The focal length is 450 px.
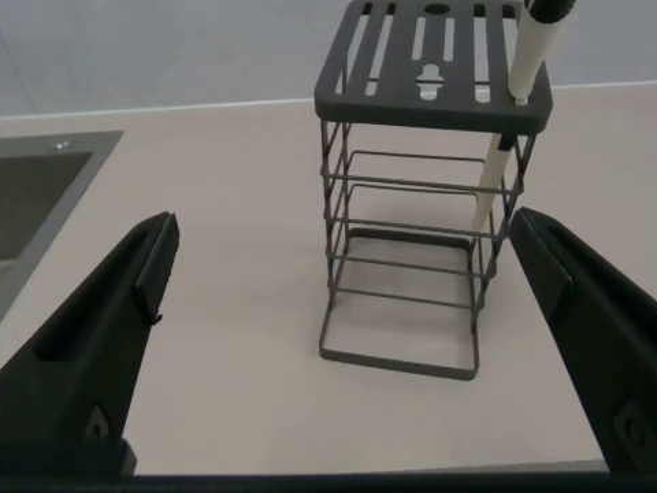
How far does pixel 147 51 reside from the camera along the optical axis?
63.6cm

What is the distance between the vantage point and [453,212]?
0.46m

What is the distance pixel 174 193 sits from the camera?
505 millimetres

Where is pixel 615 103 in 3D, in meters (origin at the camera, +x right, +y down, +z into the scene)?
(0.400, -0.200, 0.638)

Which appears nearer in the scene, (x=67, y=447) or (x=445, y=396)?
(x=67, y=447)

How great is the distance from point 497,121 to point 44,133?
0.66 m

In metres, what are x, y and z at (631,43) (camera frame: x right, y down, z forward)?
(0.441, -0.297, 0.667)

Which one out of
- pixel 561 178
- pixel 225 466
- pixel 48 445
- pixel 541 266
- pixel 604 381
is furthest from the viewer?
pixel 561 178

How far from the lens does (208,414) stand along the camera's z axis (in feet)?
1.00

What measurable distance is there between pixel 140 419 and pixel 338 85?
25.5cm

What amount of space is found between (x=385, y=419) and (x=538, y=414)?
0.336 feet

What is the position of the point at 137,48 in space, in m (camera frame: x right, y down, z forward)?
(-0.275, -0.283, 0.634)

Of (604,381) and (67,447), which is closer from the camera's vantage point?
(67,447)

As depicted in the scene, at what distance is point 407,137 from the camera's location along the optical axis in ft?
1.90

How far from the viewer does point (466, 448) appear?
285mm

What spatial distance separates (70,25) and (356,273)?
54.7 cm

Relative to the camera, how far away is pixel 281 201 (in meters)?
0.49

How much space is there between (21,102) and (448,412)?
29.20 inches

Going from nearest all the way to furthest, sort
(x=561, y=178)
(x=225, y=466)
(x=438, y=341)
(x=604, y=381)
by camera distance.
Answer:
1. (x=604, y=381)
2. (x=225, y=466)
3. (x=438, y=341)
4. (x=561, y=178)

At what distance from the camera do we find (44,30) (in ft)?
2.00

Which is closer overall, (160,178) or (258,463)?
(258,463)

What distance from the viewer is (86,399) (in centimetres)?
7.3
